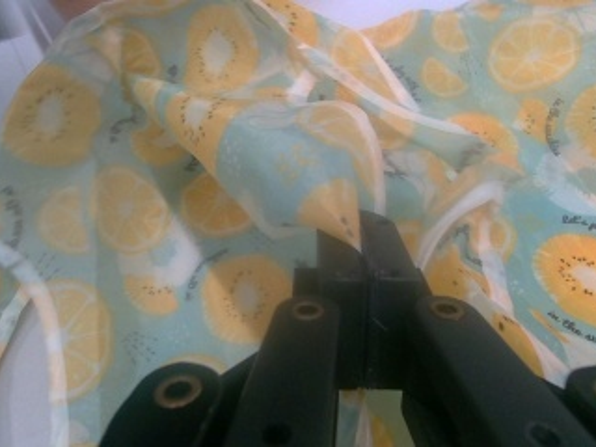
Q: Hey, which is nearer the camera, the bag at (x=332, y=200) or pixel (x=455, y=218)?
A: the bag at (x=332, y=200)
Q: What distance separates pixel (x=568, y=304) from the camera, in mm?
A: 163 mm
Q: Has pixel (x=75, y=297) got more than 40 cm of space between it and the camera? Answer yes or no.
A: no
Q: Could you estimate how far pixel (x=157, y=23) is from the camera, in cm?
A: 20.5 cm
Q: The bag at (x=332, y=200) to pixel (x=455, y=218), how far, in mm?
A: 79 mm
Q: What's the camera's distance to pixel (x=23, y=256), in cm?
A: 20.4 cm
